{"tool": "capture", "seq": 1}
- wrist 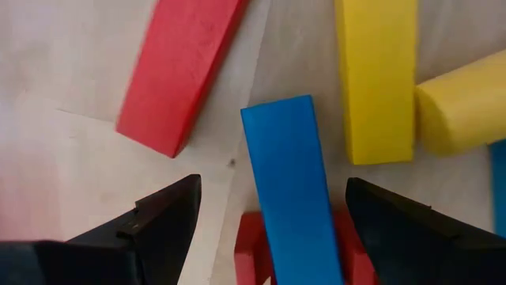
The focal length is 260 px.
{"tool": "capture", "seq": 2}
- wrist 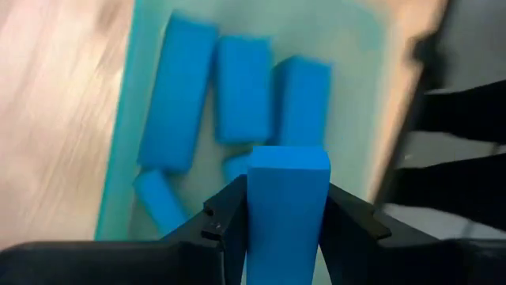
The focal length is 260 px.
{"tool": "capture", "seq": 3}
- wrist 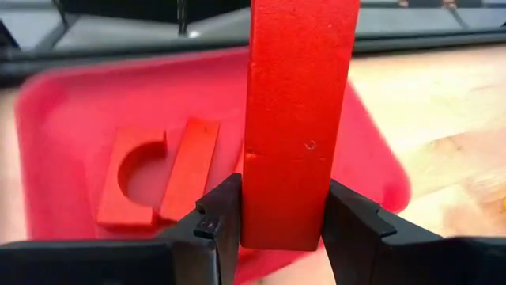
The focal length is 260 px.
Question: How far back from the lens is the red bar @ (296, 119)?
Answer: 3.0 in

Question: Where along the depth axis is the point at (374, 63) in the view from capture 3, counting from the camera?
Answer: 11.5 in

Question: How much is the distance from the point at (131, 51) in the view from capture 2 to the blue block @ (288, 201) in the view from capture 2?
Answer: 5.4 in

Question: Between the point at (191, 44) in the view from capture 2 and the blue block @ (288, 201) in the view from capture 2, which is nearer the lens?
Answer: the blue block @ (288, 201) in the view from capture 2

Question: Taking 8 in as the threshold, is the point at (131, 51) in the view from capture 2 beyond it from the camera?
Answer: nope

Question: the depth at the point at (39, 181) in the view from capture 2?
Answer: 5.7 in

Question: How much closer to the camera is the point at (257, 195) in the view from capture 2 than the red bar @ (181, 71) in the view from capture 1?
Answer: 0.9 in

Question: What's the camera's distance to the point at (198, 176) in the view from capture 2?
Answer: 6.8 in

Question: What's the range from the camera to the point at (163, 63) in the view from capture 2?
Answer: 5.6 in

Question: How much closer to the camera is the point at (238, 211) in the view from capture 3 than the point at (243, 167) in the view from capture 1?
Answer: 1.7 in

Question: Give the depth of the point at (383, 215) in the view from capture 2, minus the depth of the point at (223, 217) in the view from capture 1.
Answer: -2.7 in

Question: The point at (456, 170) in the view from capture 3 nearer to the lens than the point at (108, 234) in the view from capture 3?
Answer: nope

